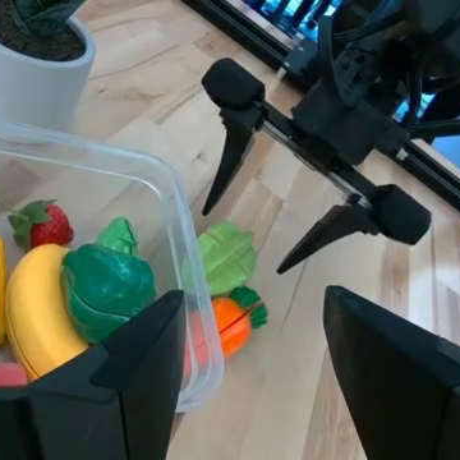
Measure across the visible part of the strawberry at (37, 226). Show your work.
Actual size ≈ 3.3 cm
Endpoints: (14, 233), (66, 218)
Size in pixels = √((66 - 14)² + (233 - 218)²) = 54 px
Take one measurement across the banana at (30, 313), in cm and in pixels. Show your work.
Actual size ≈ 3.1 cm
Endpoints: (7, 318), (66, 306)
Size in pixels = √((66 - 7)² + (318 - 306)²) = 60 px
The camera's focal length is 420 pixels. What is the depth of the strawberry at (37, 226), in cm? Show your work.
Distance from the camera = focal length · actual size / size in pixels = 420 · 3.3 / 54 = 25.7 cm
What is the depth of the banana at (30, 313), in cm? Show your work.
Distance from the camera = focal length · actual size / size in pixels = 420 · 3.1 / 60 = 21.7 cm
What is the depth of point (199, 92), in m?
0.510
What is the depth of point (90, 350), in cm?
7.1
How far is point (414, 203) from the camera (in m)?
0.280
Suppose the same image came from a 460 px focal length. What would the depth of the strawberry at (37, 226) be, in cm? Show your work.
Distance from the camera = focal length · actual size / size in pixels = 460 · 3.3 / 54 = 28.1 cm
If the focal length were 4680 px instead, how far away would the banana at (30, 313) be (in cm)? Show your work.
Distance from the camera = focal length · actual size / size in pixels = 4680 · 3.1 / 60 = 241.8 cm
